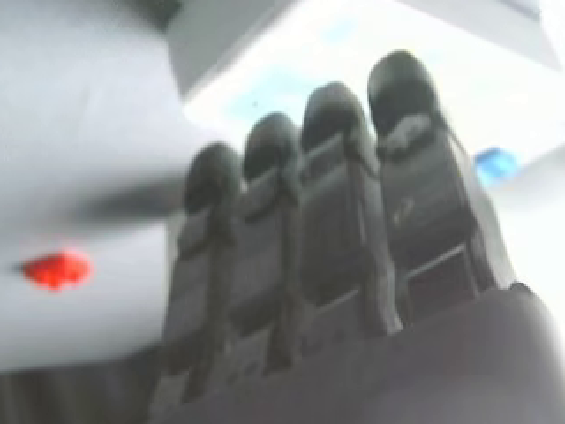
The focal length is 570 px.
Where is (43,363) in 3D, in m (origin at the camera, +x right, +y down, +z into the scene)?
(-0.330, 0.207, 0.747)

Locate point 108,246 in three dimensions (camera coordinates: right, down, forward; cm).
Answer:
(-11.8, 2.3, 37.8)

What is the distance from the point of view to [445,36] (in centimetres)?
18.9

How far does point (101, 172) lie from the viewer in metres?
0.277

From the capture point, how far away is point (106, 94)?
0.713 feet

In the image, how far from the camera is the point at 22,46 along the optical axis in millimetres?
180

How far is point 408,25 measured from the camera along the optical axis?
17.8cm

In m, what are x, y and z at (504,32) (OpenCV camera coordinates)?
(0.076, -0.061, 0.217)

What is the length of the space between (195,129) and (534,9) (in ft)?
0.477

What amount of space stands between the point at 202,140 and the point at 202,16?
104 mm

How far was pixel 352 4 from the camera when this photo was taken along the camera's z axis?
0.160 m

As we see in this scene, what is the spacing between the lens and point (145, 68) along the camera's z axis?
0.210m

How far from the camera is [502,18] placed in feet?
0.733

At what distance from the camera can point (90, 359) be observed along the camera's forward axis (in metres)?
0.821
